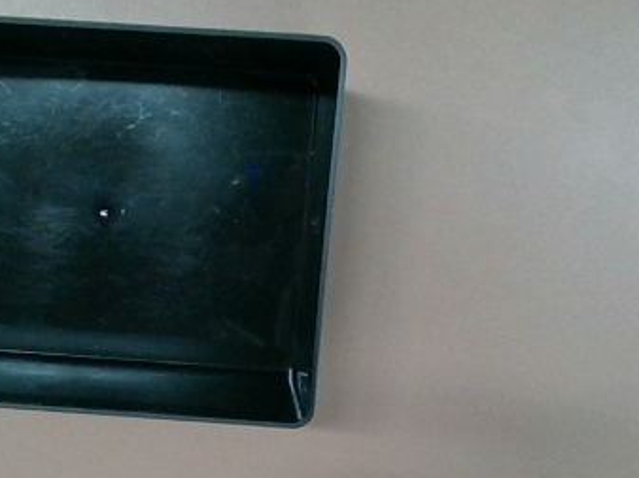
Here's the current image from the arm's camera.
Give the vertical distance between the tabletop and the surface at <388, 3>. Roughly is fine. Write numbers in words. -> zero centimetres
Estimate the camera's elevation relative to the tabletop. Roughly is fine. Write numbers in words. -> fifty-five centimetres
